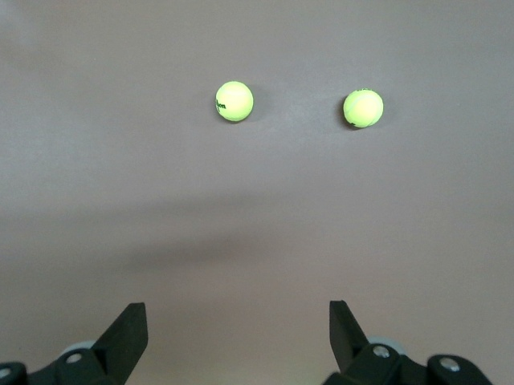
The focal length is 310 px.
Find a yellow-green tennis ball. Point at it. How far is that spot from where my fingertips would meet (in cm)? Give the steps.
Where the fingertips would meet: pixel (238, 306), depth ≈ 16.4 cm
Yellow-green tennis ball: pixel (234, 98), depth ≈ 53.8 cm
Forward = object depth − fingertip depth = 53.8 − 16.4 = 37.4 cm
Right of the fingertips ≈ -3.1 cm
Down from the fingertips ≈ -22.6 cm
Distance = √(forward² + right² + down²) = √(37.4² + (-3.1)² + (-22.6)²) = 43.8 cm
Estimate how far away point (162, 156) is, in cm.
60.0
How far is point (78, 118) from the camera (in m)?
0.592
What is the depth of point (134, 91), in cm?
58.5
